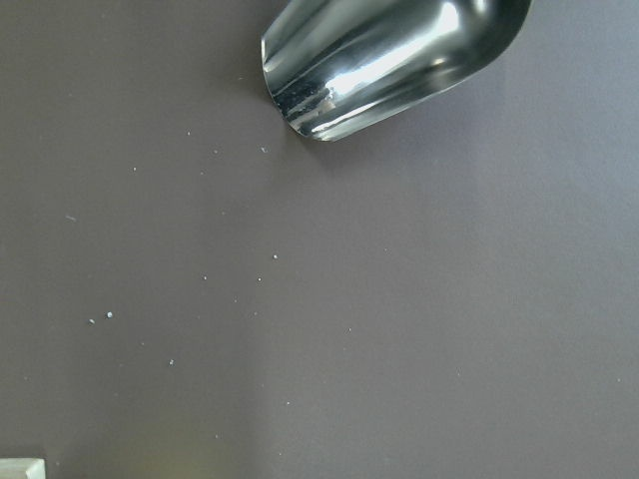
From where the picture was taken, the spot at <112, 381> is about 27.2 cm away.
From where the picture was taken, the spot at <341, 408> is about 27.4 cm away.
From where the picture was taken, the spot at <602, 352> is about 27.6 cm away.
From where the picture was taken, the spot at <288, 54> is about 24.9 cm away.
From where the picture was taken, the spot at <73, 371> is about 27.2 cm away.
From where the picture was taken, the spot at <78, 84> is about 26.8 cm away.
A string stretched from the spot at <73, 371> to the spot at <288, 54> would measure 22.1 cm.
The distance separating the spot at <112, 381> and the spot at <501, 184> is roughly 25.8 cm.
